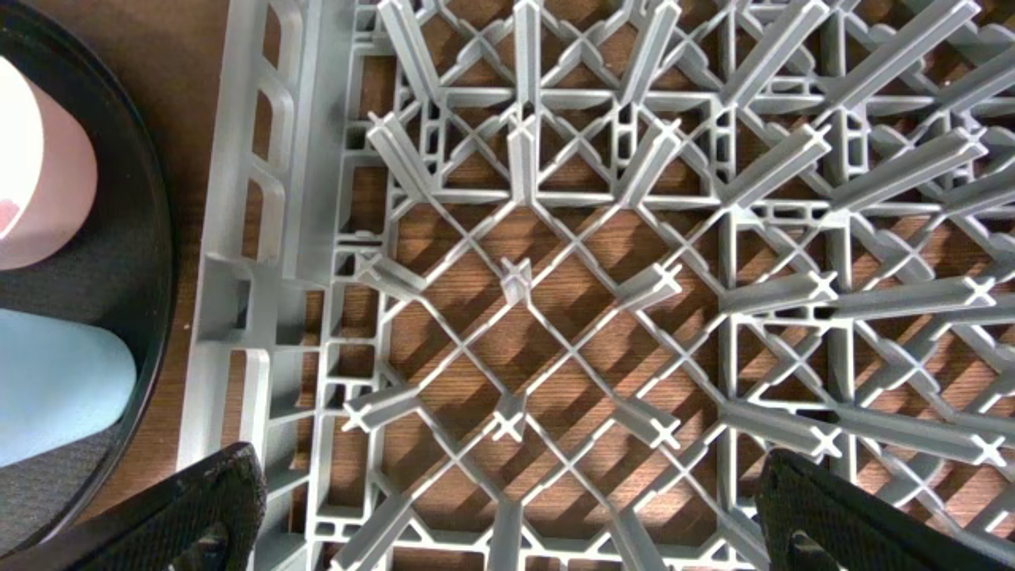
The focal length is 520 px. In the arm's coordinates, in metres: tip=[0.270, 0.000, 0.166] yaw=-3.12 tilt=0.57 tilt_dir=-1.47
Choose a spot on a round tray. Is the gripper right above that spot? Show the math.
Round tray: pixel (103, 284)
Spot straight below the gripper: (517, 411)
Gap right in the image ~ -0.235 m
Gap up in the image ~ 0.060 m
Image right, in the arm's axes = (cos(yaw), sin(yaw)) = (cos(-3.12), sin(-3.12)) = (-1.000, -0.022)
Image up, in the arm's axes = (-sin(yaw), cos(yaw)) = (0.022, -1.000)
Move = gap right * image right + gap up * image up = -0.235 * (-1.000, -0.022) + 0.060 * (0.022, -1.000) = (0.236, -0.055) m
Goal = tip + move = (0.270, 0.000) + (0.236, -0.055) = (0.506, -0.055) m
Length of the move = sqrt(0.236**2 + (-0.055)**2) = 0.242 m
Lined up (within 0.02 m)? 0.242 >= 0.02, so no
